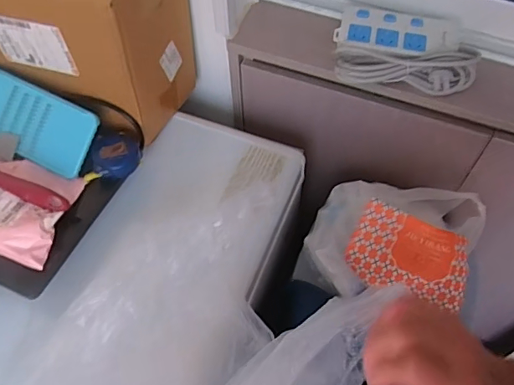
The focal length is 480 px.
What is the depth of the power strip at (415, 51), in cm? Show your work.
Endpoints: (333, 40), (478, 62)
Real size ≈ 22.5 cm
Apparent size = √((478 − 333)² + (62 − 40)²) = 147 px
Depth = focal length × real size ÷ apparent size = 480 × 22.5 ÷ 147 = 73.5 cm
